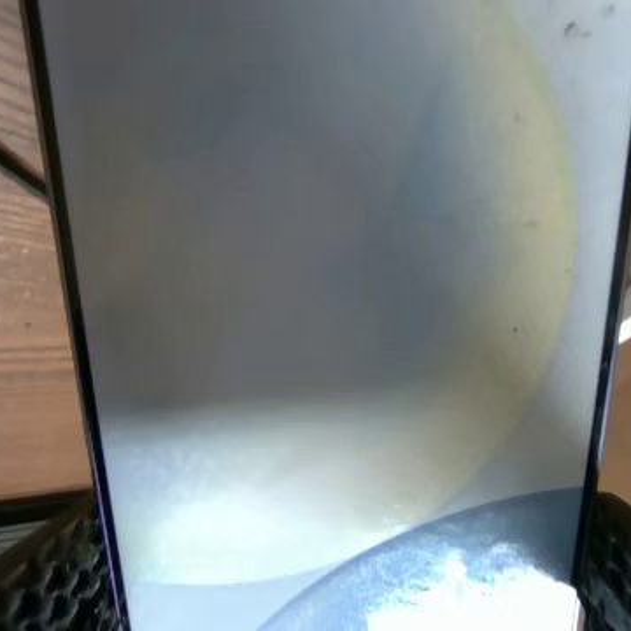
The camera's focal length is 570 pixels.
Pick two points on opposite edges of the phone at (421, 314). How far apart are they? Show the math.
True size ≈ 6.6 cm
Opposite edges: (69, 314), (617, 314)
Apparent size = 617 − 69 = 548 px
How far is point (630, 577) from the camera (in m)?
0.076
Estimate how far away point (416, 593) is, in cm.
8.3
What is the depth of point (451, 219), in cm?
6.5
